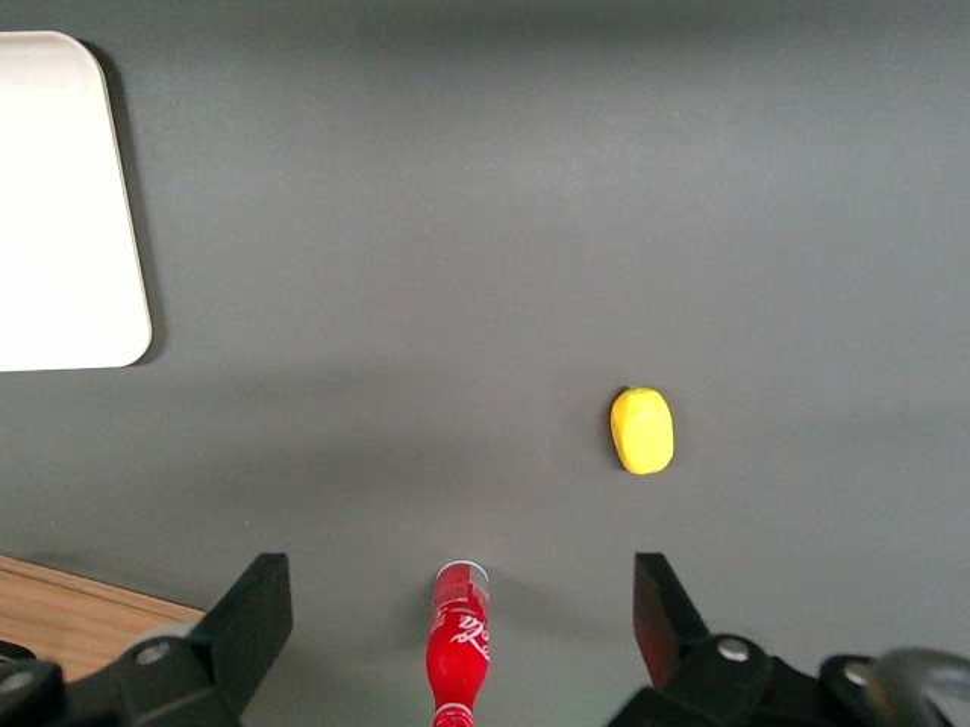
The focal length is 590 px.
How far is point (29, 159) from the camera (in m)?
0.477
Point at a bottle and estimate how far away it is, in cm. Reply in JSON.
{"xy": [456, 659], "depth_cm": 46.8}
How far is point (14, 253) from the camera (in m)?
0.494
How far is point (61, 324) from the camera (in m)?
0.509
